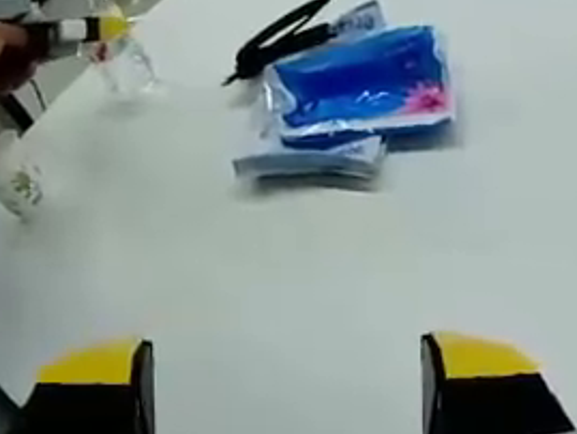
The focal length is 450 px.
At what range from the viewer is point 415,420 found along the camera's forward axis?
19.4cm

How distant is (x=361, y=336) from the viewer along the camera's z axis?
0.233 m

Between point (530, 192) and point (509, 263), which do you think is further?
point (530, 192)

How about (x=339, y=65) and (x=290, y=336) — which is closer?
(x=290, y=336)

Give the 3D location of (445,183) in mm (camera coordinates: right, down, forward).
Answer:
(100, -19, 277)

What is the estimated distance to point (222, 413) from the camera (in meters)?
0.230

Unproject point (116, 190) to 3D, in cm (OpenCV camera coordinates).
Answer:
(-16.1, -2.2, 40.5)

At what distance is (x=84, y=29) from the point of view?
39.1 centimetres

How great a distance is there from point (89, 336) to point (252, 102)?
256mm

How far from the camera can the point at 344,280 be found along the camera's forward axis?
259 mm

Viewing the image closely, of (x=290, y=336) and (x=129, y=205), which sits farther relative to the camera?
(x=129, y=205)

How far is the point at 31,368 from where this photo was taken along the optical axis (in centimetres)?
29.4

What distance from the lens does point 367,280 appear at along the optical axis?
25.4 centimetres

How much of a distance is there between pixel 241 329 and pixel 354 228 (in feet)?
0.303

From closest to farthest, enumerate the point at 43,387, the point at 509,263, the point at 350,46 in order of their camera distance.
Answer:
1. the point at 43,387
2. the point at 509,263
3. the point at 350,46

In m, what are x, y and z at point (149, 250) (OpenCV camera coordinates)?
(-0.106, 0.027, 0.335)

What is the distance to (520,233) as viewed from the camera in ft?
0.765

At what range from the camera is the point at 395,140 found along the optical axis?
0.317 m

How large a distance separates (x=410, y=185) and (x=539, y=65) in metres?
0.159

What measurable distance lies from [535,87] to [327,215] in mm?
187

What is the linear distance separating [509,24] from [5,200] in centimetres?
53.7

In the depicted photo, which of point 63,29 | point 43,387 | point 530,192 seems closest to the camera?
point 43,387

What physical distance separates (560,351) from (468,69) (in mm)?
242
